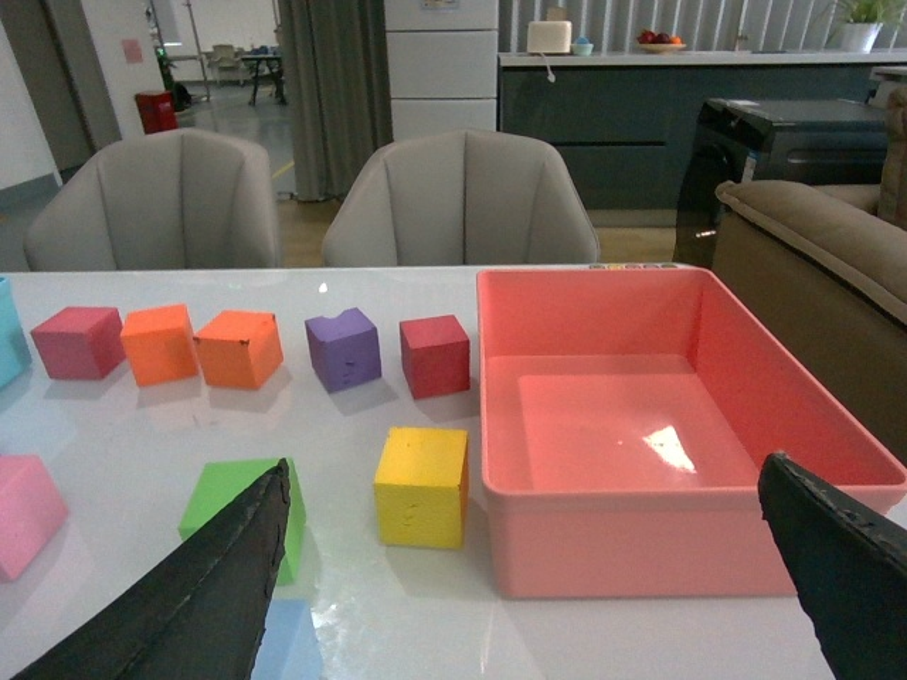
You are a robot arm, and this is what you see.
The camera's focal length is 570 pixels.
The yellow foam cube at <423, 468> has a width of 2.5 inches.
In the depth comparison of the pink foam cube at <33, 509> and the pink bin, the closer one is the pink foam cube.
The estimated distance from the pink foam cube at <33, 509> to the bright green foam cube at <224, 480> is 5.9 inches.
